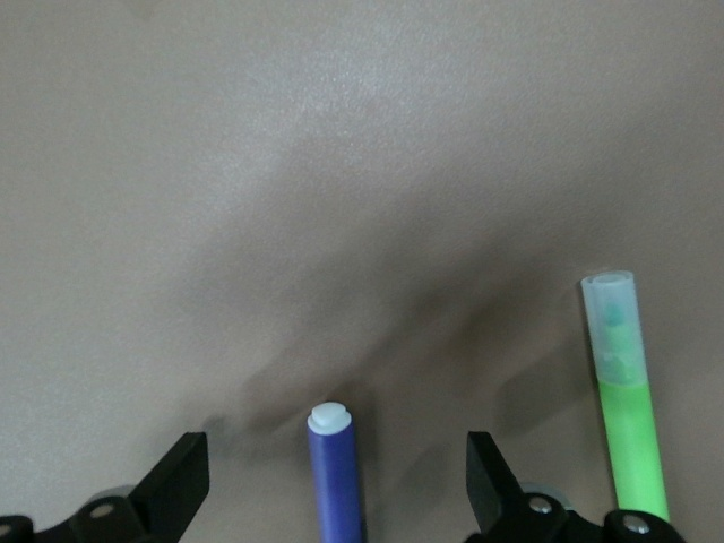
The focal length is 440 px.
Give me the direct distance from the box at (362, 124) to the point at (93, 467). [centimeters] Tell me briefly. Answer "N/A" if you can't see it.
N/A
Checking: how far is the point at (648, 482) from the point at (376, 373) (centimeters)? Tell me briefly.
It comes to 10.2 cm.
Find a purple pen. Give the pixel, then the depth in centimeters. Answer "N/A" if you can't see it.
(336, 487), 15.4 cm
Can you see a green pen? Answer yes or no.
yes
